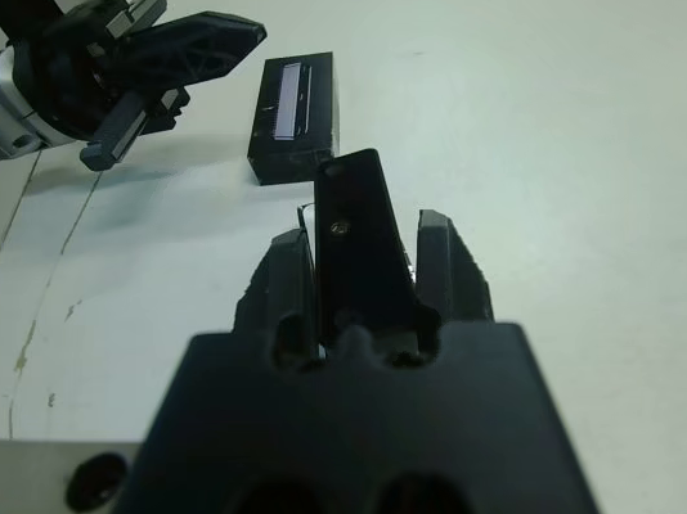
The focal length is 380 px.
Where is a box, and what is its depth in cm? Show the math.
Location: (295, 135)
Endpoints: (255, 118), (337, 118)
Apparent size = 337 - 255 = 82 px
Actual size: about 5.7 cm
Distance from the camera = focal length * actual size / apparent size = 380 * 5.7 / 82 = 26.4 cm
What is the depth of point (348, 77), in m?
0.32
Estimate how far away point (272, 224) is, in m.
0.24
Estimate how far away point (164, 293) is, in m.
0.22
